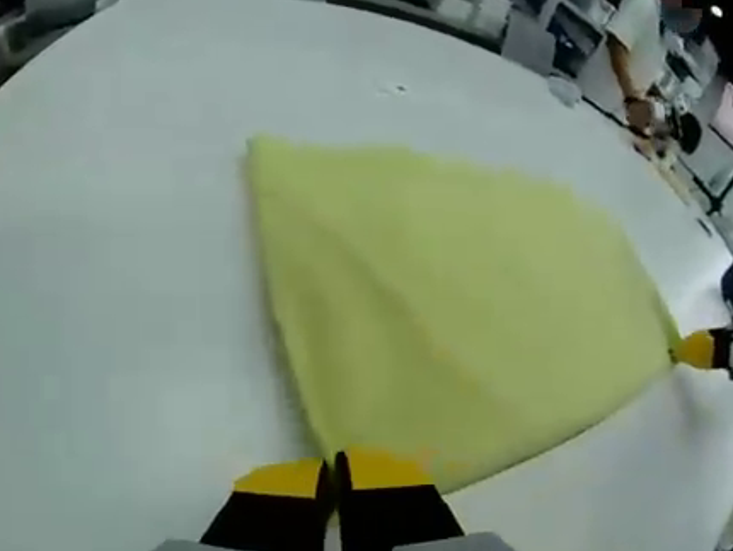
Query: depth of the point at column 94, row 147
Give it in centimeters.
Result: 18.8cm.
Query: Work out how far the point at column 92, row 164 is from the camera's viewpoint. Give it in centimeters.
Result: 17.9cm.
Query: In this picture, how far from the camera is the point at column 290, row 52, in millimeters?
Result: 384mm.
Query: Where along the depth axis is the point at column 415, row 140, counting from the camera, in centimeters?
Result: 30.7cm.
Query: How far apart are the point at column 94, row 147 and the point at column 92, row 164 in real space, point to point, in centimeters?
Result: 2.2cm.
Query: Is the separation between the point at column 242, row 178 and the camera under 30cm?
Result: Yes.
